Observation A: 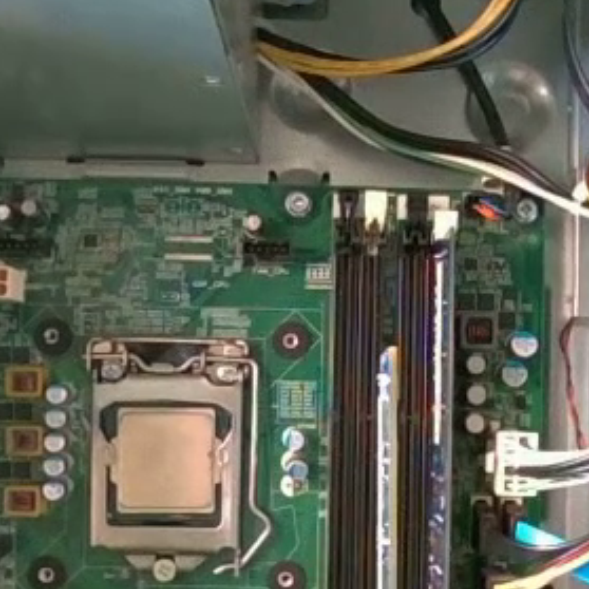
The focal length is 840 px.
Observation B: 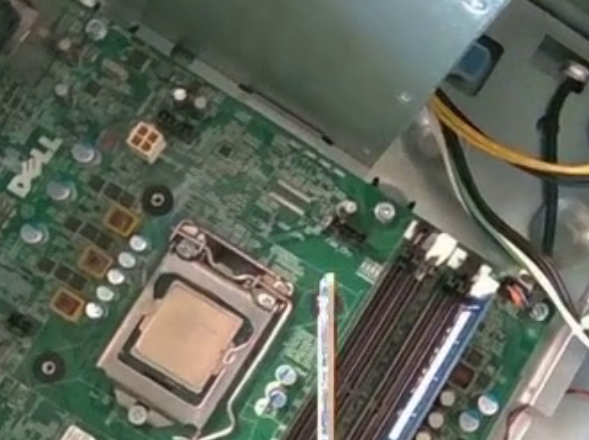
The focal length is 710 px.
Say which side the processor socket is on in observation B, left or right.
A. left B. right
A
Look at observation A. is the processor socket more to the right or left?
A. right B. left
B
